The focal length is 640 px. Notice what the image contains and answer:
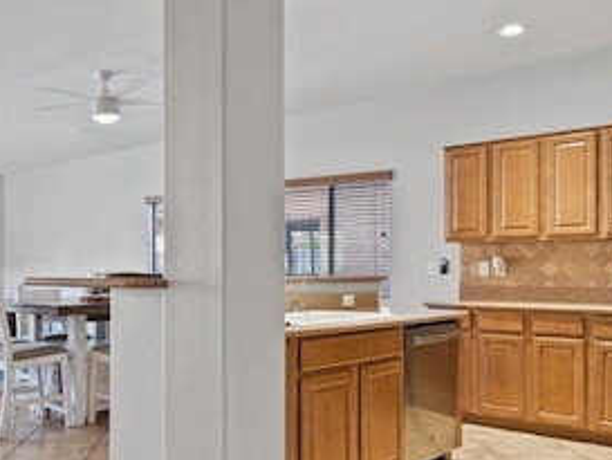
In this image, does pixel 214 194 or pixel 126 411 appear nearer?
pixel 214 194

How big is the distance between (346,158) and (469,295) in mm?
1667

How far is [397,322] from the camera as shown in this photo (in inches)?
124

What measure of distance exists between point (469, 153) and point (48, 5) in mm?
3118

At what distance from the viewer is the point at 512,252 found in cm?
511

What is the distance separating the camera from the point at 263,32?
2354mm

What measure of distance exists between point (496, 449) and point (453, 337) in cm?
91

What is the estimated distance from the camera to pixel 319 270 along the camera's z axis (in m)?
6.13

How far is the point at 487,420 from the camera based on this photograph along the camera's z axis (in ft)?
15.1

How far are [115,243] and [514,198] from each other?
17.1ft

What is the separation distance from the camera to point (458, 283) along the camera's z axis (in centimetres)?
530

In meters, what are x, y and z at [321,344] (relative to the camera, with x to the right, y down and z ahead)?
(0.05, 0.49, 2.73)

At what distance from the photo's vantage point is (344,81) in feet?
17.4

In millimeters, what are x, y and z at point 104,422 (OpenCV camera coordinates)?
(-1462, 1392, 4412)

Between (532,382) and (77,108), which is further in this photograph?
(77,108)

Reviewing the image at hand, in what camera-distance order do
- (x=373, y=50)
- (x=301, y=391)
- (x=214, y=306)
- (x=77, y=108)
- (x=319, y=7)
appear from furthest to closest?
(x=77, y=108) > (x=373, y=50) > (x=319, y=7) > (x=301, y=391) > (x=214, y=306)

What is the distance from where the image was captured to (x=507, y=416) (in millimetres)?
4500

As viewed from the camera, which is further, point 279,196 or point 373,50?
point 373,50

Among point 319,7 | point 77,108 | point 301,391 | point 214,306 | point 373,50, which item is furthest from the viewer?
point 77,108

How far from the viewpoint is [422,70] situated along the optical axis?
202 inches

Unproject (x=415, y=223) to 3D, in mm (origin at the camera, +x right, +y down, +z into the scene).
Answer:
(886, -43, 5536)

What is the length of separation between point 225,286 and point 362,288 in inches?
65.7

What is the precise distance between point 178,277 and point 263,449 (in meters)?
0.70
